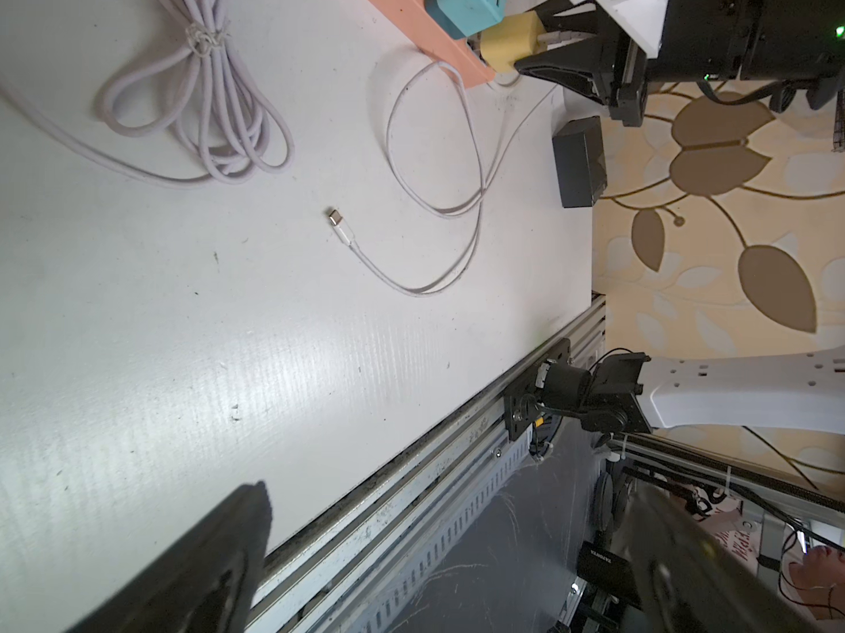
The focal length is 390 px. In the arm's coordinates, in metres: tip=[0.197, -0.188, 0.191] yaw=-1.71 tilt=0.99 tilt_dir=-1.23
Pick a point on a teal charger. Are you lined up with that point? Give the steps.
Teal charger: at (463, 6)
Where the gripper would land, going straight down: (176, 376)
Offset right in the picture ≈ 0.163 m
Offset up in the picture ≈ 0.222 m
Picture right, in the arm's axes = (cos(yaw), sin(yaw)) = (cos(-1.71), sin(-1.71)) = (-0.139, -0.990)
Picture up, in the arm's axes = (-sin(yaw), cos(yaw)) = (0.990, -0.139)
Move = offset right × picture right + offset up × picture up = 0.163 × (-0.139, -0.990) + 0.222 × (0.990, -0.139) = (0.197, -0.192) m
Target = tip + move = (0.197, -0.188) + (0.197, -0.192) = (0.394, -0.380) m
Length of the move = √(0.197² + (-0.192)²) = 0.275 m
Lined up (within 0.02 m)? 0.275 ≥ 0.02, so no
